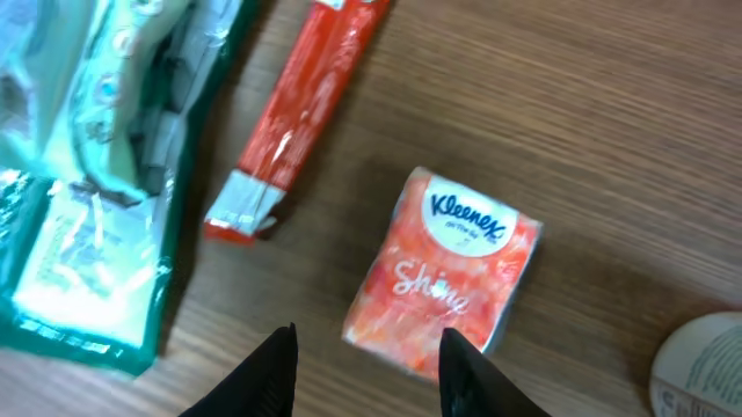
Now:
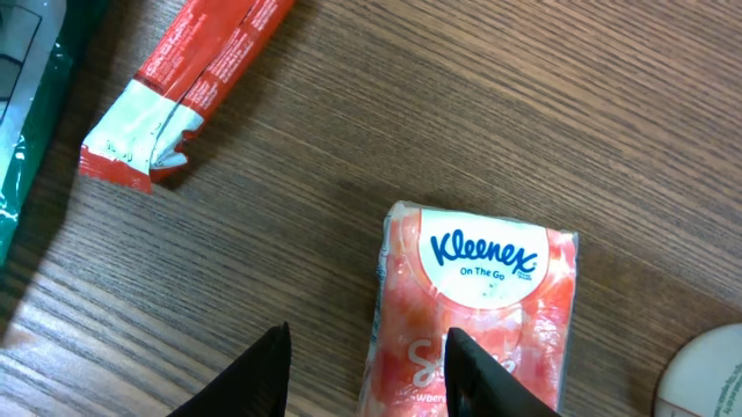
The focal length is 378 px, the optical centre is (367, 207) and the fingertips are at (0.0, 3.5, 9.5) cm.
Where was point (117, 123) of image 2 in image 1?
[228, 202]
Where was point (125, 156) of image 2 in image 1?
[235, 224]
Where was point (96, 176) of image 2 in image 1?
[216, 238]
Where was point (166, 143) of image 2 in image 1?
[262, 212]
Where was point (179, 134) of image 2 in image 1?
[270, 206]
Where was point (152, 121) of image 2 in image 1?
[251, 198]
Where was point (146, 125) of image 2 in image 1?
[248, 202]
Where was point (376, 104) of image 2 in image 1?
[407, 164]
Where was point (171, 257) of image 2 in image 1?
[268, 289]
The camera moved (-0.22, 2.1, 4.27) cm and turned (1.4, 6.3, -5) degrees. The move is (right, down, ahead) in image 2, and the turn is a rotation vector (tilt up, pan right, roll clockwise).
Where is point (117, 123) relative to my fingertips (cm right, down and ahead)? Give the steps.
Same point in image 1: (228, 202)
Lens distortion: small
With the camera's turn undone = (228, 202) rotated by (-1.4, -6.3, 5) degrees = (179, 197)
Shift in y = 197 − 123 = 74 px
Pixels from centre = 197 − 207 = -10 px
Depth = (focal length × move down − pixels from centre × move ahead) / shift = (378 × 2.1 − (-10) × 4.27) / 74 = (793.8 − (-42.7)) / 74 = 836.5 / 74 = 11.3 cm
Right of the camera = (x − centre x) × depth / focal length = (117 − 367) × 11.3 / 378 = -7.5 cm
Down from the camera = (y − centre y) × depth / focal length = (123 − 207) × 11.3 / 378 = -2.5 cm
Offset = (right, down, depth) − fingertips = (-7.5, -2.5, 11.3) − (0.0, 3.5, 9.5) = (-7.5, -6.0, 1.8) cm
Is that point where the fingertips would close? no
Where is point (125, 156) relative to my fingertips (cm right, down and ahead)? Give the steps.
Same point in image 1: (235, 224)
Lens distortion: small
With the camera's turn undone = (235, 224) rotated by (-1.4, -6.3, 5) degrees = (185, 220)
Shift in y = 220 − 156 = 64 px
Pixels from centre = 220 − 207 = 13 px
Depth = (focal length × move down − pixels from centre × move ahead) / shift = (378 × 2.1 − 13 × 4.27) / 64 = (793.8 − 55.51) / 64 = 738.29 / 64 = 11.5 cm
Right of the camera = (x − centre x) × depth / focal length = (125 − 367) × 11.5 / 378 = -7.4 cm
Down from the camera = (y − centre y) × depth / focal length = (156 − 207) × 11.5 / 378 = -1.6 cm
Offset = (right, down, depth) − fingertips = (-7.4, -1.6, 11.5) − (0.0, 3.5, 9.5) = (-7.4, -5.1, 2.0) cm
Is that point where the fingertips would close? no
